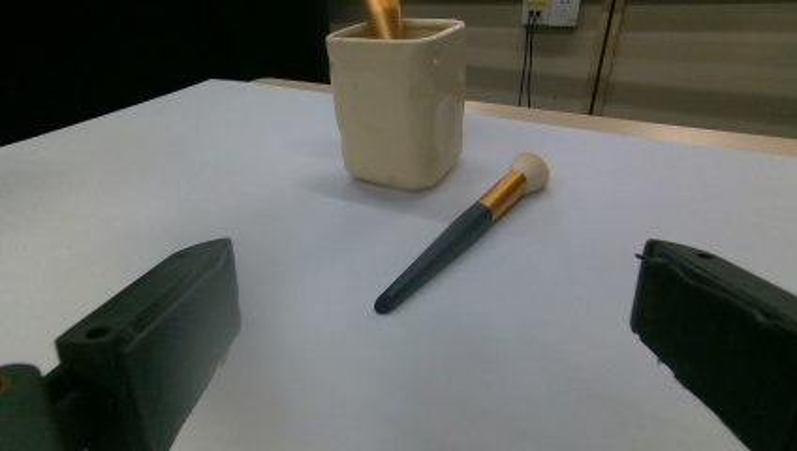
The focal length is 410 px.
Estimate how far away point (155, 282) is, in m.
0.069
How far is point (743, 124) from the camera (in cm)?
122.1
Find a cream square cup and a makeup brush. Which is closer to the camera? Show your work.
Cream square cup: at (397, 76), depth ≈ 25.6 cm
Makeup brush: at (523, 181), depth ≈ 28.2 cm
Comparison: 25.6 < 28.2
Closer: cream square cup
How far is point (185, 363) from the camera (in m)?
0.068
